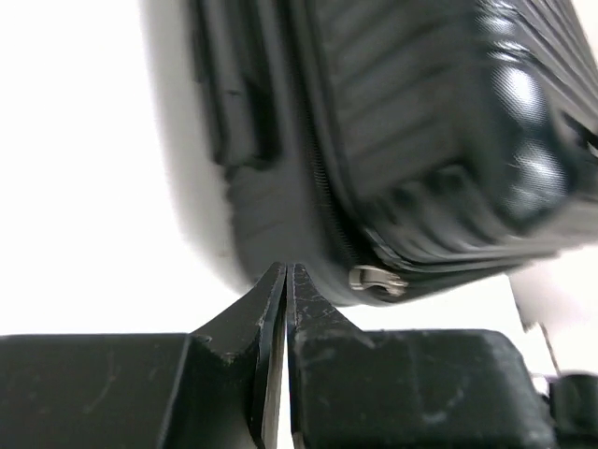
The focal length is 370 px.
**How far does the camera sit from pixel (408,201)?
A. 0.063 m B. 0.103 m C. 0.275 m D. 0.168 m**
D. 0.168 m

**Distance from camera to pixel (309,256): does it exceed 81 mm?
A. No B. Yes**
B. Yes

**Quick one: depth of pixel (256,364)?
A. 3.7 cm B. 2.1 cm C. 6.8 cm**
C. 6.8 cm

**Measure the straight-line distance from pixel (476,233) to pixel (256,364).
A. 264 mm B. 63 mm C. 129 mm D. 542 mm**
C. 129 mm

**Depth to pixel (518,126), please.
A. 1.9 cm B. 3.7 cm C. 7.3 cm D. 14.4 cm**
D. 14.4 cm

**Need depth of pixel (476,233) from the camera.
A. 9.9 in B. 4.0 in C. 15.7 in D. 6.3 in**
D. 6.3 in

